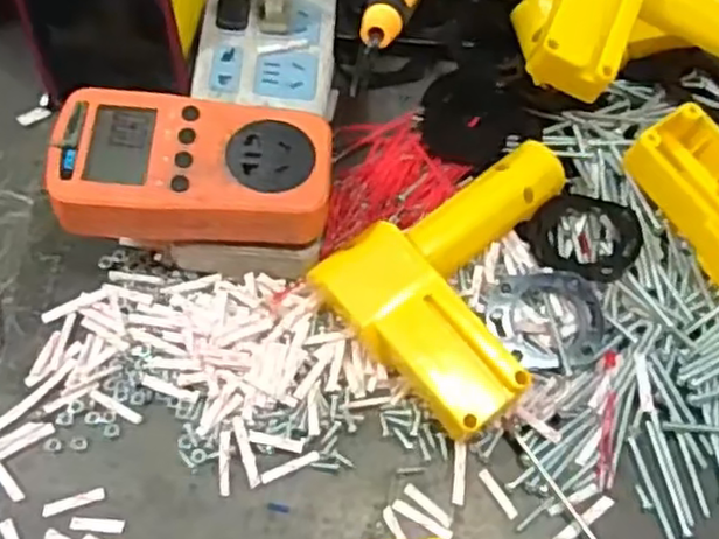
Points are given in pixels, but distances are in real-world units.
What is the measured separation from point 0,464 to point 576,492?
273 millimetres

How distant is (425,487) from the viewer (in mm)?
385

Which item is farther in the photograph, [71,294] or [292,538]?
[71,294]

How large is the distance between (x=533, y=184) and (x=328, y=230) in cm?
11.2

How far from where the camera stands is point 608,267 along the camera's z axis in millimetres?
424

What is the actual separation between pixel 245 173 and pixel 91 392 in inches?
5.20

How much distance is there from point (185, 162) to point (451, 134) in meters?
0.167

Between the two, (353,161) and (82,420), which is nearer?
(82,420)

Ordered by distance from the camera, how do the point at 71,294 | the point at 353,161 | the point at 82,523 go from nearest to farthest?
the point at 82,523 < the point at 71,294 < the point at 353,161

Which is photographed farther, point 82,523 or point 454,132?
point 454,132

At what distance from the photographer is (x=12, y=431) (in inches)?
15.20

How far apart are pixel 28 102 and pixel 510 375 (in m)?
0.318

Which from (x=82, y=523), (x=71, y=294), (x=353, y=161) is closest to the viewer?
(x=82, y=523)

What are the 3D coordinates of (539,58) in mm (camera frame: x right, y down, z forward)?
(97, -113, 437)

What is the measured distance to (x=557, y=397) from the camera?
0.399m

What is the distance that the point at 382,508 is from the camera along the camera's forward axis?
0.379m

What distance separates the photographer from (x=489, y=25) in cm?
49.1

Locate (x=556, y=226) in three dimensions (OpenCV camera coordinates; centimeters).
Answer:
(10.8, -2.3, 44.6)

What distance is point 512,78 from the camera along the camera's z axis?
488 mm

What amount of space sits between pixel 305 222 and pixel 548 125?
0.182 m

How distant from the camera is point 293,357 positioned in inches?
15.87

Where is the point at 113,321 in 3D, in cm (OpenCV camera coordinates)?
(-12.5, 2.7, 41.1)

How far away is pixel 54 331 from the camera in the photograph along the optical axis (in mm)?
411
